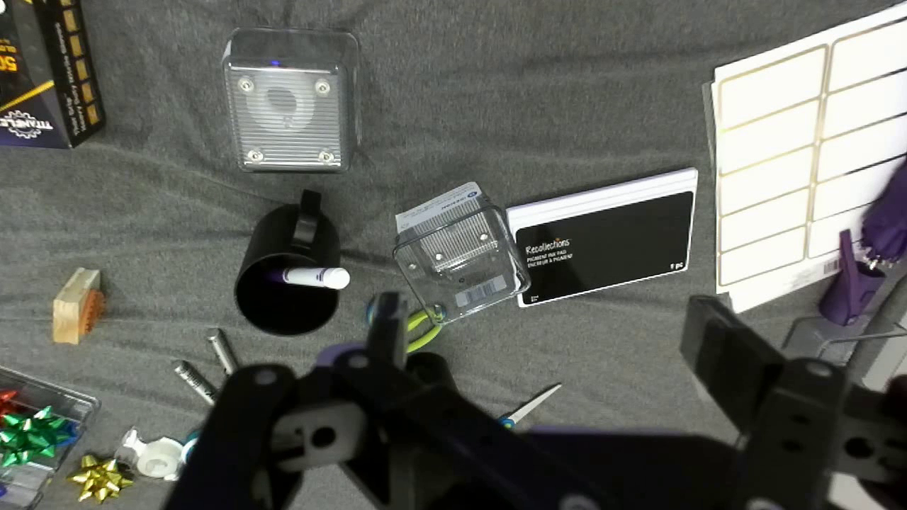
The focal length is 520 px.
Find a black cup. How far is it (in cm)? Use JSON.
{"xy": [284, 239], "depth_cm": 42.8}
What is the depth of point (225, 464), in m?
0.084
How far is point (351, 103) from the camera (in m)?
0.399
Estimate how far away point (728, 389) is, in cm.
13.7
